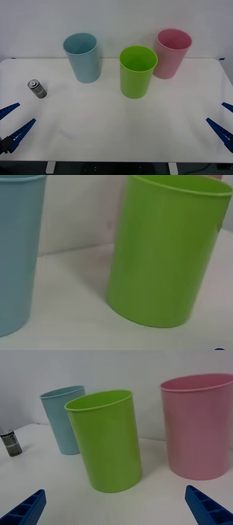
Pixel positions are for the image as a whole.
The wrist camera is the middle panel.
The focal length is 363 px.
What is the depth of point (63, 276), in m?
0.691
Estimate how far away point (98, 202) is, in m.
0.782
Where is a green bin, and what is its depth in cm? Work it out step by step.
Position in the image: (168, 245)
Edges: (117, 231), (212, 249)
Size in the image = √((212 − 117)² + (249 − 231)²) = 97 px
True size ≈ 14.6 cm
Depth = focal length × true size / size in the image = 363 × 14.6 / 97 = 54.6 cm
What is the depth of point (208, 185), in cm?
59.6
